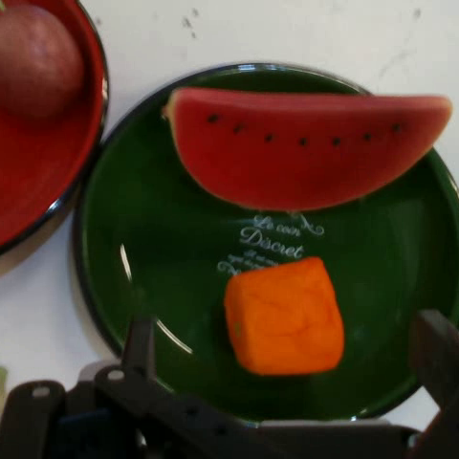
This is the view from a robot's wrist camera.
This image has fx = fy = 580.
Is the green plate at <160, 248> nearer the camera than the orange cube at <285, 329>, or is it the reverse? It's the orange cube.
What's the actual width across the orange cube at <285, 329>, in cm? Maybe 5.9 cm.
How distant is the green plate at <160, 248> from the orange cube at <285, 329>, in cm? roughly 10.0 cm
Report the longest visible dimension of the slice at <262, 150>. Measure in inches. Probably 5.4 in.
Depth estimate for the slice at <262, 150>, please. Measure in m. 0.317 m from the camera.
